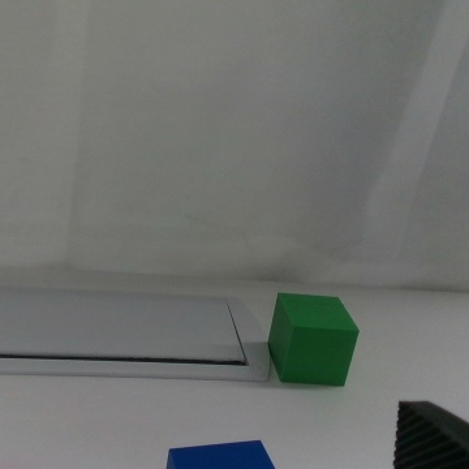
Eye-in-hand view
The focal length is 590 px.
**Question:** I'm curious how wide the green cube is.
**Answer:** 0.064 m

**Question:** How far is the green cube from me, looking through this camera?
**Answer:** 0.425 m

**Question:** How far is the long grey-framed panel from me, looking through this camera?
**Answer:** 0.464 m

